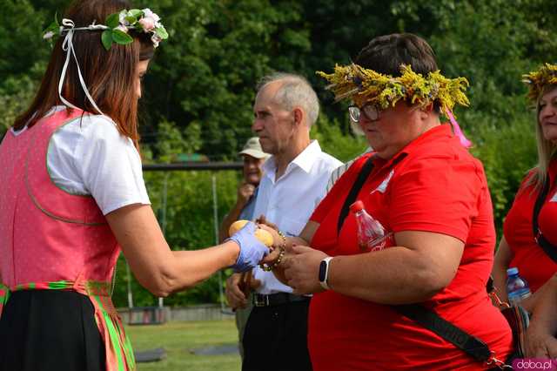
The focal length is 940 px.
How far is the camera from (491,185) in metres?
14.1

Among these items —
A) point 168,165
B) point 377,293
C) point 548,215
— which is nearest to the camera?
point 377,293

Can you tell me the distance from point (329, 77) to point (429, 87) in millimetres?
403

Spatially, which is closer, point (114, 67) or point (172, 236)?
point (114, 67)

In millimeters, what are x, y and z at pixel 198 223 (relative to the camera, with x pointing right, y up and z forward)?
(-1310, -623, 15492)

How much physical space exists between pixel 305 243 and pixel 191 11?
23902mm

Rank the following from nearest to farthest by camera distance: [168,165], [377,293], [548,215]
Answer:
[377,293]
[548,215]
[168,165]

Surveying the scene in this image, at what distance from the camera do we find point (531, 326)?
3922mm

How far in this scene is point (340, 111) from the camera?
27344mm

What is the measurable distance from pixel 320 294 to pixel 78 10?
1.36m

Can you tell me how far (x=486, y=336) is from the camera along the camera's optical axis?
3.27 m

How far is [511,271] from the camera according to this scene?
4.45m

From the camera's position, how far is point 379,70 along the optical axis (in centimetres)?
347

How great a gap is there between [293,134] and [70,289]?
2.89m

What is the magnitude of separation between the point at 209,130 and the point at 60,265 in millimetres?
24333

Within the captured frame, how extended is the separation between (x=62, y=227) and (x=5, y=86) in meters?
23.5

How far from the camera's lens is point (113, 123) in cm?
315

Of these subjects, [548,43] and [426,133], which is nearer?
[426,133]

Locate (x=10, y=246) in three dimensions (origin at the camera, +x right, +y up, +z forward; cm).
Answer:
(-90, -21, 317)

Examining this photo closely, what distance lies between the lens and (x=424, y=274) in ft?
9.94

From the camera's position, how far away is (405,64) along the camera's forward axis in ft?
11.3

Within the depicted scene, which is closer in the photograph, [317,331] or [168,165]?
[317,331]

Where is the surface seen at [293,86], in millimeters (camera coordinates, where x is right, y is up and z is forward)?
(97, 626, 5969)
